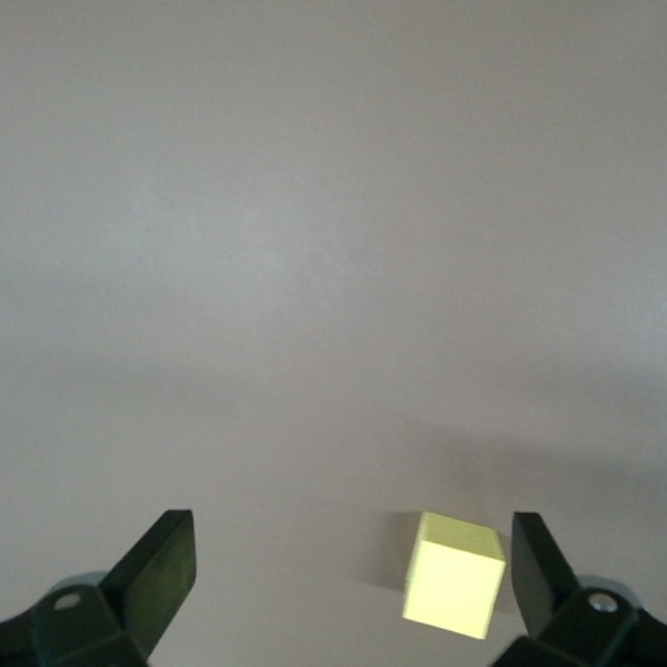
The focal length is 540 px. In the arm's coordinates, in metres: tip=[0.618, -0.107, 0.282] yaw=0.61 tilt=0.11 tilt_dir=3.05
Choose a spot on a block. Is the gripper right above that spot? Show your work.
Block: at (457, 563)
Spot straight below the gripper: (403, 406)
Offset right in the image ≈ 0.041 m
Offset up in the image ≈ -0.108 m
Image right, in the arm's axes = (cos(yaw), sin(yaw)) = (cos(0.61), sin(0.61)) = (0.820, 0.573)
Image up, in the arm's axes = (-sin(yaw), cos(yaw)) = (-0.573, 0.820)
Move = offset right × image right + offset up × image up = 0.041 × (0.820, 0.573) + (-0.108) × (-0.573, 0.820) = (0.096, -0.065) m
New position = tip + move = (0.618, -0.107) + (0.096, -0.065) = (0.714, -0.172) m
Length of the move = √(0.096² + (-0.065)²) = 0.116 m
Lined up (within 0.02 m)? 0.116 ≥ 0.02, so no
